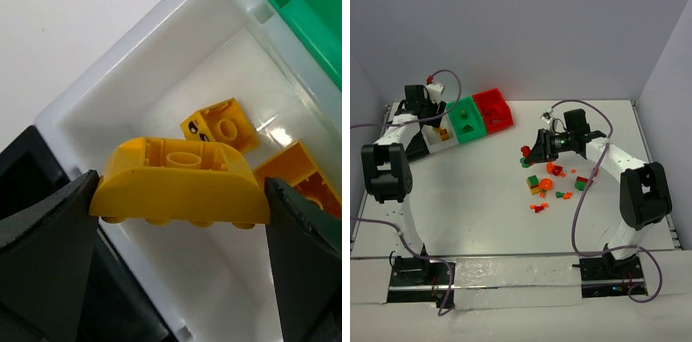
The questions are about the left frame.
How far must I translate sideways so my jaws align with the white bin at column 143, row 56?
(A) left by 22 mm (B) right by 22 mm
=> A
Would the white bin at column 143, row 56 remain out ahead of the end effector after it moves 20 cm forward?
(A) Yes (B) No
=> B
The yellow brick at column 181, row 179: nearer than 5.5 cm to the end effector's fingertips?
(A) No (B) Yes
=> B
